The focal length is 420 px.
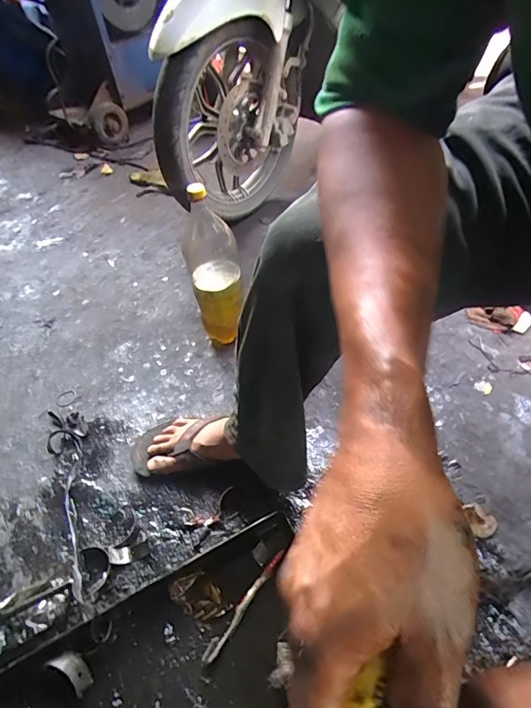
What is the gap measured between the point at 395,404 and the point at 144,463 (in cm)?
65.1

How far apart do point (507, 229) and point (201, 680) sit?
0.623 m

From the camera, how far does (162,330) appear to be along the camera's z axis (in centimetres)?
97.9

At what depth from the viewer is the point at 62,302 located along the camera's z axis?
42.88 inches

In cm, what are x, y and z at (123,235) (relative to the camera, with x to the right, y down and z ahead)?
(-43.9, -36.7, 128.7)

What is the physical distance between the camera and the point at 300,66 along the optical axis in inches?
40.98

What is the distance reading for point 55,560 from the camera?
65.5 centimetres

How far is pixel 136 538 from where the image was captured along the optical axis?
66.6 centimetres

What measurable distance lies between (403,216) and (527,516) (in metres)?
0.632

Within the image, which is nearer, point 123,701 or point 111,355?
point 123,701

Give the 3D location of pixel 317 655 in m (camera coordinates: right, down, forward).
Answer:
(0.020, 0.115, 0.157)

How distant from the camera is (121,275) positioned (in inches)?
45.47

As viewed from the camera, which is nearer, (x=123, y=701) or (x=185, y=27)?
(x=123, y=701)

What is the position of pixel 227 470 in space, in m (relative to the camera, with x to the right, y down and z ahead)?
(-0.065, 0.198, 0.706)

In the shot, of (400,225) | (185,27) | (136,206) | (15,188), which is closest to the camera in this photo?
(400,225)

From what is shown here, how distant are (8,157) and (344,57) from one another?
6.708 feet

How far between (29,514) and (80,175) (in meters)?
1.355

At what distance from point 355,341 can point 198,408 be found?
66.2 centimetres

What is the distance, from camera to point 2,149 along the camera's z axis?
6.022ft

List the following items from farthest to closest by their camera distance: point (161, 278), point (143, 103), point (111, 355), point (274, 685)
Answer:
1. point (143, 103)
2. point (161, 278)
3. point (111, 355)
4. point (274, 685)

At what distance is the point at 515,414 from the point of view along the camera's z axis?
2.518ft

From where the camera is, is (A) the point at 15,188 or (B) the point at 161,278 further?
(A) the point at 15,188

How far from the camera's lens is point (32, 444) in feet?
2.652
